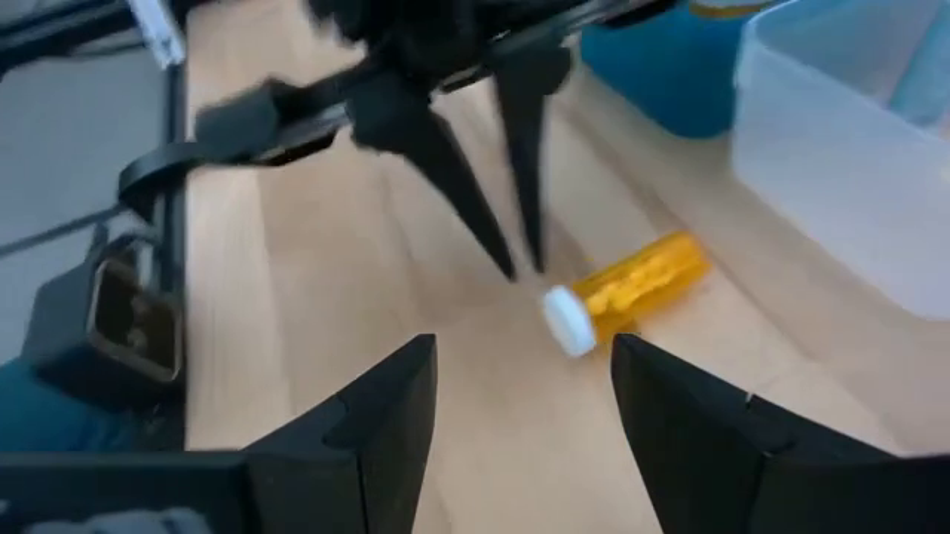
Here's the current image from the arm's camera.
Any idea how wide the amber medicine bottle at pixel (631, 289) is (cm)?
2.3 centimetres
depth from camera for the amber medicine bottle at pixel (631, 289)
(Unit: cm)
18.4 centimetres
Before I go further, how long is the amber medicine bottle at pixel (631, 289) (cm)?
6.9 centimetres
